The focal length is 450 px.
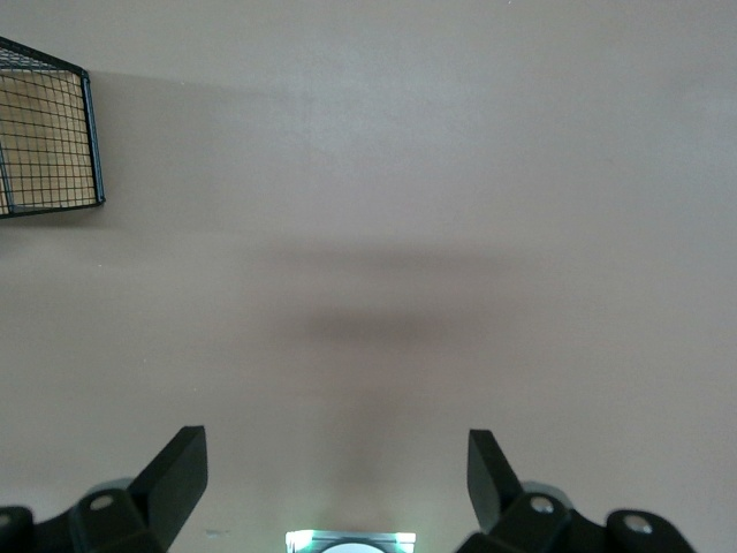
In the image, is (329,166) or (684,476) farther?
(684,476)

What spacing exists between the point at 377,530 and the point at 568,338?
404 millimetres

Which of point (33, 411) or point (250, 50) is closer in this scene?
point (250, 50)

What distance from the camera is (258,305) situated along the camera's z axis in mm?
584

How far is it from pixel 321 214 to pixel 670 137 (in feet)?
1.434

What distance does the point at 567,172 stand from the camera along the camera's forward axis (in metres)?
0.547

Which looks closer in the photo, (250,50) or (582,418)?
(250,50)

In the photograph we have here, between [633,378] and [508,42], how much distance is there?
47.3 cm

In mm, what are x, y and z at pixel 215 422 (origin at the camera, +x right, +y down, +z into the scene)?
(-219, 203, 625)

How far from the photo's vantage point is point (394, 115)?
0.529 metres

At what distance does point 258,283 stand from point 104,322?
21.5 centimetres

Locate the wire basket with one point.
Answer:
(50, 128)

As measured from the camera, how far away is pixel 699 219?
0.563 metres

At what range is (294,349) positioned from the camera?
0.600 m

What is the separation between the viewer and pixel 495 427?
0.632m

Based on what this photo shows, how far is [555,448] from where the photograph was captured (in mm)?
641

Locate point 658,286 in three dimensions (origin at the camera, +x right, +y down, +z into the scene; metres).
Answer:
(0.379, 0.011, 0.584)

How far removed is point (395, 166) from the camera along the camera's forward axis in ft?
1.783
